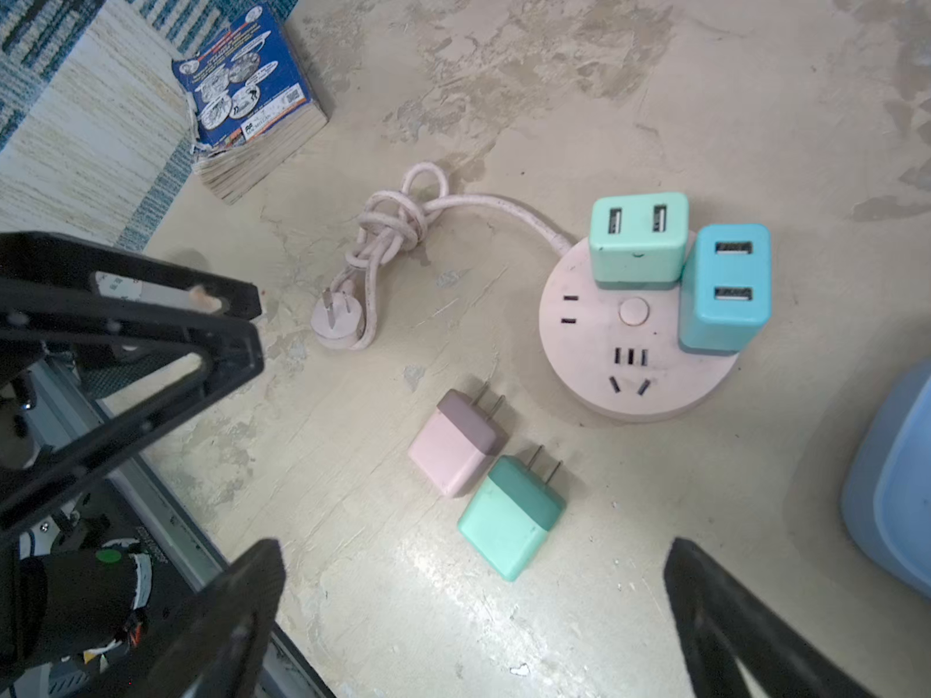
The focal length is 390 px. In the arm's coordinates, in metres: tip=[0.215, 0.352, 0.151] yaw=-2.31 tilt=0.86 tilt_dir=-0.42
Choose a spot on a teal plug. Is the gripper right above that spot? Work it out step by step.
Teal plug: at (514, 510)
Going straight down, the gripper lands at: (549, 528)
Offset right in the image ~ -0.018 m
Offset up in the image ~ 0.008 m
Image right, in the arm's axes = (cos(yaw), sin(yaw)) = (cos(-2.31), sin(-2.31)) = (-0.674, -0.739)
Image up, in the arm's axes = (-sin(yaw), cos(yaw)) = (0.739, -0.674)
Move = offset right * image right + offset up * image up = -0.018 * (-0.674, -0.739) + 0.008 * (0.739, -0.674) = (0.018, 0.008) m
New position = tip + move = (0.215, 0.352) + (0.018, 0.008) = (0.233, 0.360) m
Length of the move = sqrt(0.018**2 + 0.008**2) = 0.01970 m
Lined up (within 0.02 m)? 0.01970 < 0.02, so yes
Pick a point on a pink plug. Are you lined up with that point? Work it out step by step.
Pink plug: at (460, 437)
Going straight down, the gripper lands at: (549, 528)
Offset right in the image ~ -0.047 m
Offset up in the image ~ 0.044 m
Image right, in the arm's axes = (cos(yaw), sin(yaw)) = (cos(-2.31), sin(-2.31)) = (-0.674, -0.739)
Image up, in the arm's axes = (-sin(yaw), cos(yaw)) = (0.739, -0.674)
Move = offset right * image right + offset up * image up = -0.047 * (-0.674, -0.739) + 0.044 * (0.739, -0.674) = (0.064, 0.005) m
New position = tip + move = (0.215, 0.352) + (0.064, 0.005) = (0.279, 0.357) m
Length of the move = sqrt(0.064**2 + 0.005**2) = 0.064 m
Lined up (within 0.02 m)? 0.064 >= 0.02, so no
